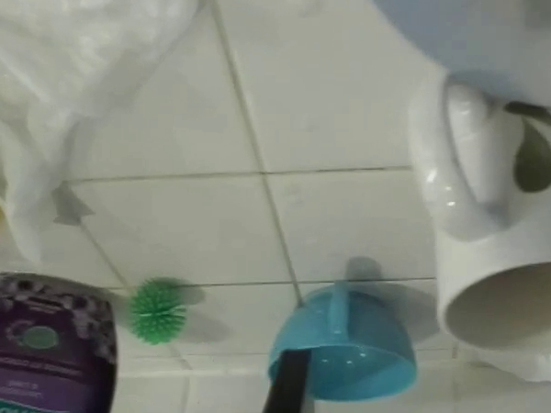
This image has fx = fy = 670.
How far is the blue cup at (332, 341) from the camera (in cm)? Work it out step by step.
Real size ~ 9.8 cm
Edges: (286, 319), (414, 382)
Size in the image = sqrt((414 - 286)**2 + (382 - 319)**2) = 143 px
Distance from the camera = focal length * real size / size in the image = 670 * 9.8 / 143 = 45.9 cm
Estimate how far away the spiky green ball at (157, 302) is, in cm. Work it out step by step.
Real size ~ 4.3 cm
Edges: (157, 279), (157, 343)
Size in the image = 343 - 279 = 64 px
Distance from the camera = focal length * real size / size in the image = 670 * 4.3 / 64 = 45.0 cm
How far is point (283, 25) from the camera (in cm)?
26.9
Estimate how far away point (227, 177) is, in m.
0.353
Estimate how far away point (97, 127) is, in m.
0.320
